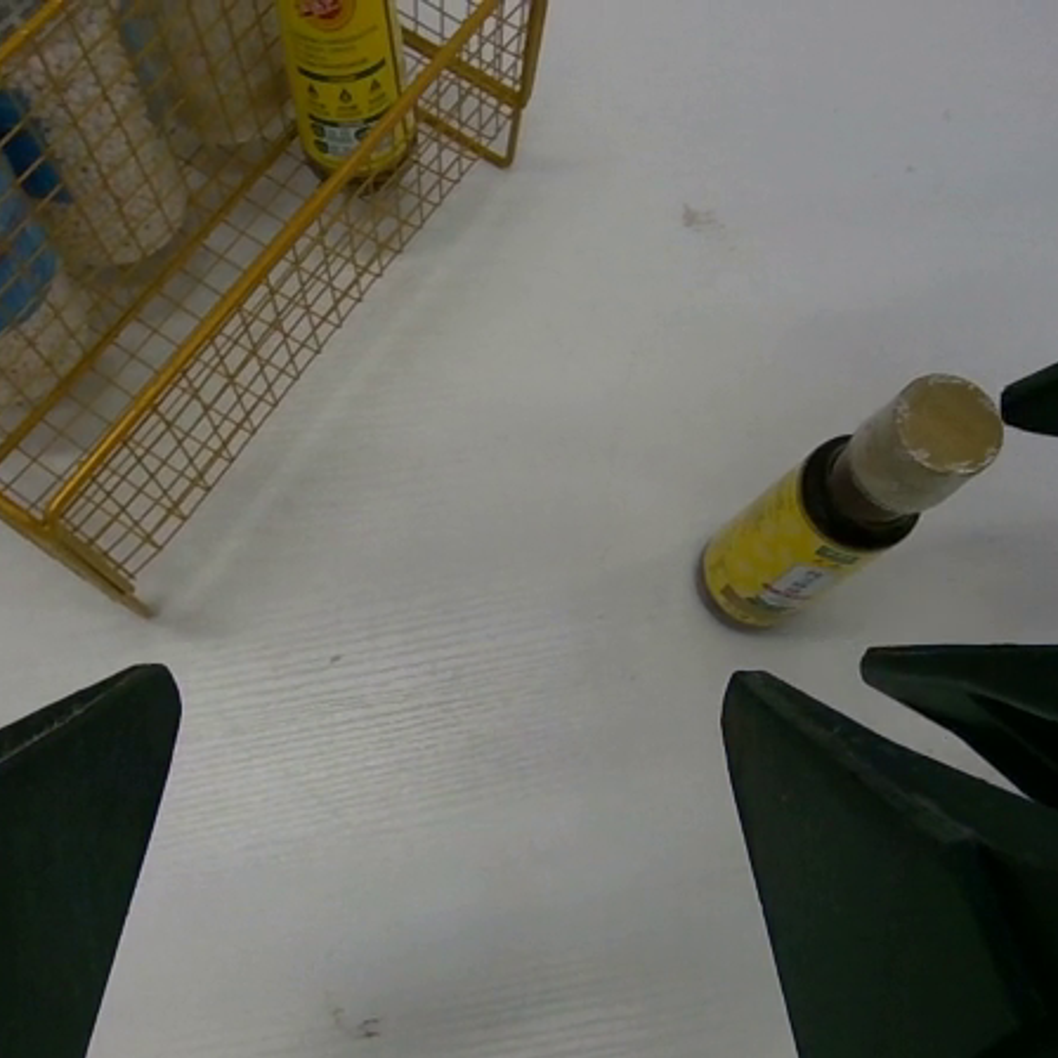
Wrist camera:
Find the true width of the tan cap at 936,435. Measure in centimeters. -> 2.6
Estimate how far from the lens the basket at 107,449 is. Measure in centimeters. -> 24.4
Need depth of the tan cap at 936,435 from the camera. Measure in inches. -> 8.7
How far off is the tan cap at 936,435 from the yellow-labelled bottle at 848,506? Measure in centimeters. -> 3.7
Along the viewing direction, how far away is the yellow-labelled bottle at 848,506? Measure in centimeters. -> 25.4
